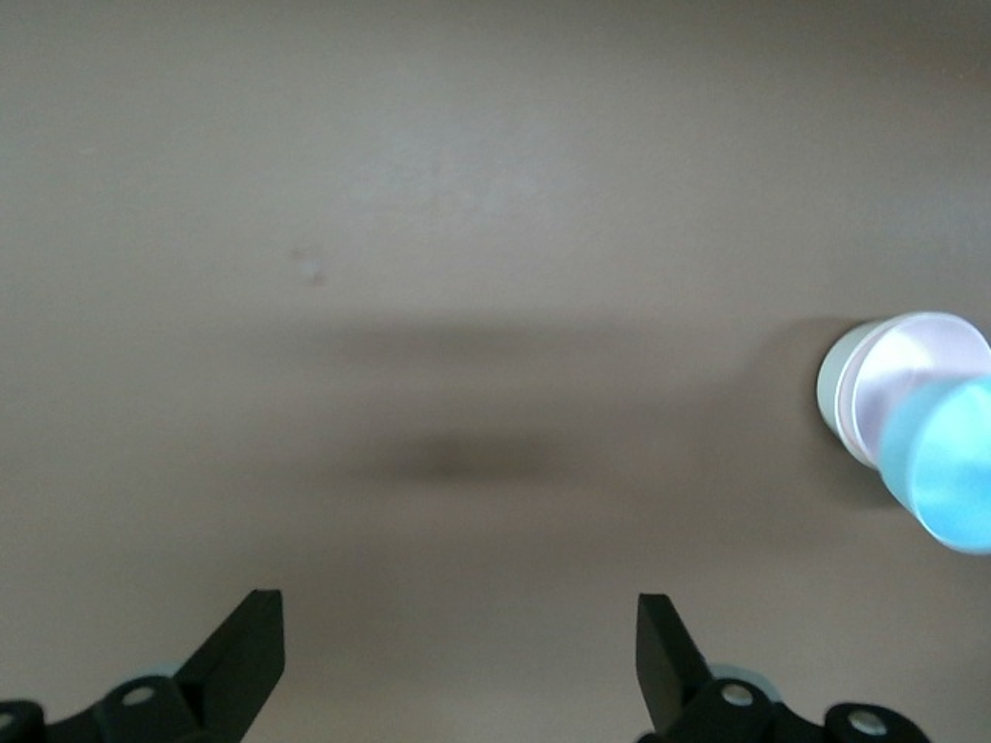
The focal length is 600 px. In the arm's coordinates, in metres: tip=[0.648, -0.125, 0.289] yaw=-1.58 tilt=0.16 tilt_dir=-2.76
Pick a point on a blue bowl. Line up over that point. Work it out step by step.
Blue bowl: pixel (948, 463)
Spot straight below the gripper: (461, 367)
Offset right in the image ~ 0.299 m
Offset up in the image ~ -0.044 m
Image right, in the arm's axes = (cos(yaw), sin(yaw)) = (cos(-1.58), sin(-1.58)) = (-0.009, -1.000)
Image up, in the arm's axes = (-sin(yaw), cos(yaw)) = (1.000, -0.009)
Move = offset right * image right + offset up * image up = 0.299 * (-0.009, -1.000) + (-0.044) * (1.000, -0.009) = (-0.047, -0.299) m
Goal = tip + move = (0.648, -0.125) + (-0.047, -0.299) = (0.601, -0.424) m
Distance to move = sqrt((-0.047)**2 + (-0.299)**2) = 0.303 m
Lined up before moving (within 0.02 m)? 0.303 >= 0.02, so no
